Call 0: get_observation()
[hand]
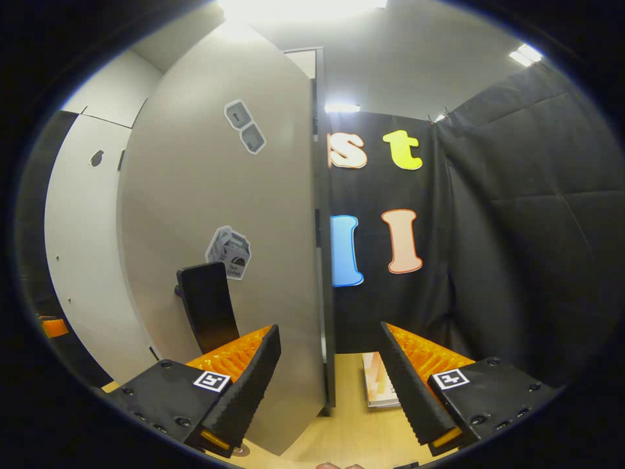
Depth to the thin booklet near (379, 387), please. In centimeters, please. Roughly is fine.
41 cm.
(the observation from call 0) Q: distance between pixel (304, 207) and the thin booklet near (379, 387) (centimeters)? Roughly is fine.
59 cm.
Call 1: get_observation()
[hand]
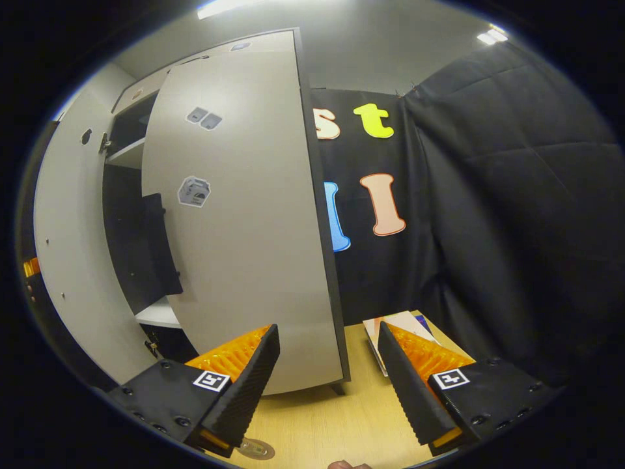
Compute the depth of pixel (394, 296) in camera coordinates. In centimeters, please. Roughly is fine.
89 cm.
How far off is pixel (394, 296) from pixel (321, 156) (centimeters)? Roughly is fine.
81 cm.
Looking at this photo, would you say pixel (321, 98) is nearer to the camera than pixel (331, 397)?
No.
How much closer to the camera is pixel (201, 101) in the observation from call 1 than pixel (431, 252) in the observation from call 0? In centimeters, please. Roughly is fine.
61 cm.
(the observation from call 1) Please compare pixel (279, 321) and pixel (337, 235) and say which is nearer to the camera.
Pixel (279, 321).
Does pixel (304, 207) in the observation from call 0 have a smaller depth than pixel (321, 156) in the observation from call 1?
Yes.
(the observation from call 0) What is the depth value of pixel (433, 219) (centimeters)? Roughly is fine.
87 cm.
